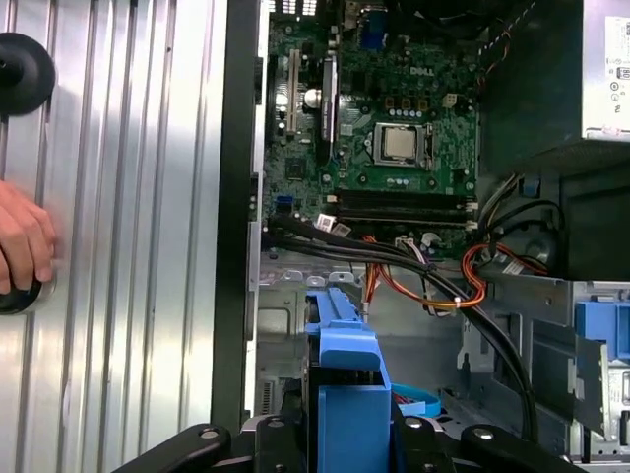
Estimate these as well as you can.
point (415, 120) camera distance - 41.7 centimeters
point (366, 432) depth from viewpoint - 10.9 centimeters
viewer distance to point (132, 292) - 40.6 centimeters
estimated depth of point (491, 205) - 41.2 centimeters
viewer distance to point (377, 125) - 40.9 centimeters
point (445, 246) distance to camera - 41.8 centimeters
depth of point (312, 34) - 40.8 centimeters
